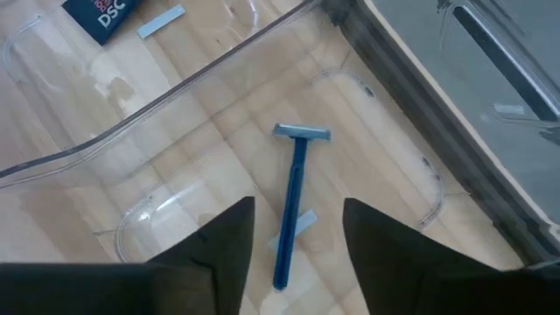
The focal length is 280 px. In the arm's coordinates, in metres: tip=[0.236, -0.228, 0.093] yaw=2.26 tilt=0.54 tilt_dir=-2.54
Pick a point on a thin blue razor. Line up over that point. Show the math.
Thin blue razor: pixel (293, 201)
Going straight down, the gripper lands at: (285, 208)
Error right in the image ≈ 0.006 m
Error up in the image ≈ 0.006 m
Image right, in the arm's axes = (cos(yaw), sin(yaw)) = (cos(2.26), sin(2.26)) = (-0.636, 0.772)
Image up, in the arm's axes = (-sin(yaw), cos(yaw)) = (-0.772, -0.636)
Move = error right · image right + error up · image up = 0.006 · (-0.636, 0.772) + 0.006 · (-0.772, -0.636) = (-0.008, 0.001) m
Target = tip + move = (0.236, -0.228) + (-0.008, 0.001) = (0.228, -0.227) m
Length of the move = √((-0.008)² + 0.001²) = 0.008 m
Lined up before the move (within 0.02 m)? 0.008 < 0.02, so yes
